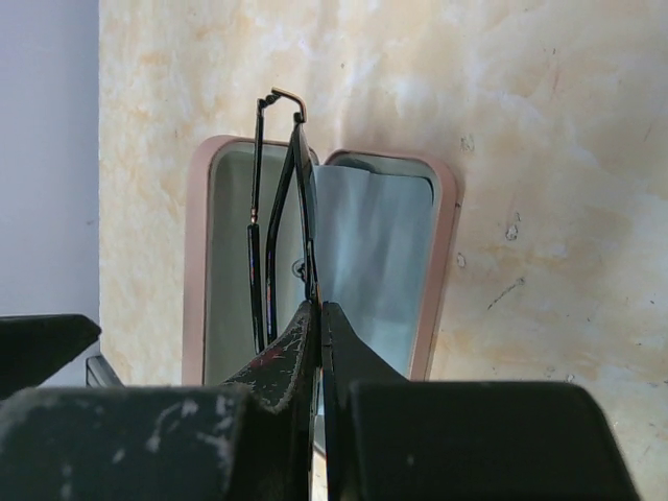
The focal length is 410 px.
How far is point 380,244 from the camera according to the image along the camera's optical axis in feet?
0.636

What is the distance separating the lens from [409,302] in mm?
185

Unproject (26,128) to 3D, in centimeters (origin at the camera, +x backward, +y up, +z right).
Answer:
(-48.2, 14.9, -36.6)

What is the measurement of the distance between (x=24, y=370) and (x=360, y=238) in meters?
0.156

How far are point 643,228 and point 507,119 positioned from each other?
0.059 meters

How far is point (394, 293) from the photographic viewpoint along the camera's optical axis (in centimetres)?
19.1

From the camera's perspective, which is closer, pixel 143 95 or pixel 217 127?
pixel 217 127

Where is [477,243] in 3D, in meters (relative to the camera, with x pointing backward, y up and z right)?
(-0.164, 0.004, 0.058)

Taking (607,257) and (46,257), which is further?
(46,257)

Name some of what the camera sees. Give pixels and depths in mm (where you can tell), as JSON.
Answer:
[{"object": "folded dark wire-framed sunglasses", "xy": [280, 209]}, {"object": "light-blue cloth", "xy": [371, 251], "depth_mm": 198}]

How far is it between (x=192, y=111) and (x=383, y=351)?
24.1 centimetres

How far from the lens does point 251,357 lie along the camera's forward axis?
18.1 cm

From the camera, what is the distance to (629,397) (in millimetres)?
132

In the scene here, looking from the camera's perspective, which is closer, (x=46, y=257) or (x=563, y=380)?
(x=563, y=380)

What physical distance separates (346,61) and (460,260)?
11.5 centimetres

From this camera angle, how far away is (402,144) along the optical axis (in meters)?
0.186

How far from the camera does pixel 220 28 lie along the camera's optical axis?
0.925 feet

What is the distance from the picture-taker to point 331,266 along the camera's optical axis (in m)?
0.211
